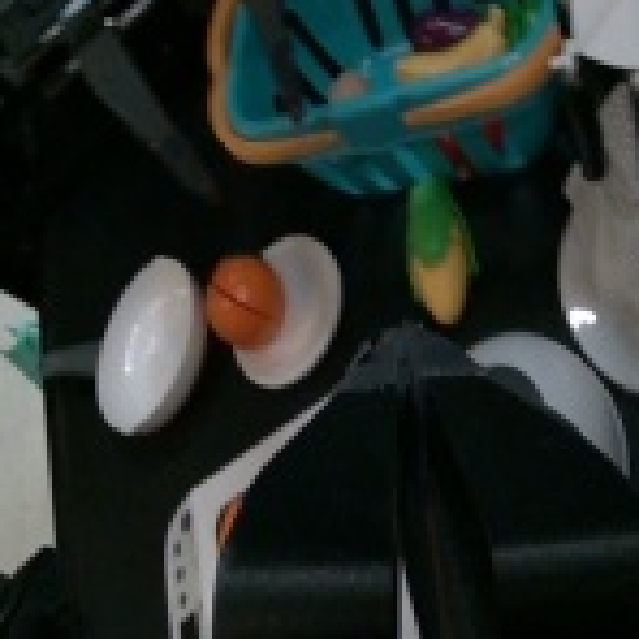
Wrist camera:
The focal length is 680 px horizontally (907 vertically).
> Say the depth of the spot at <597, 71>.
27.3 cm
> Say the depth of the spot at <222, 79>.
46.7 cm
> Say the depth of the spot at <425, 248>.
45.1 cm
> Say the depth of the spot at <459, 136>.
42.8 cm
> Say the depth of the spot at <295, 317>.
53.4 cm
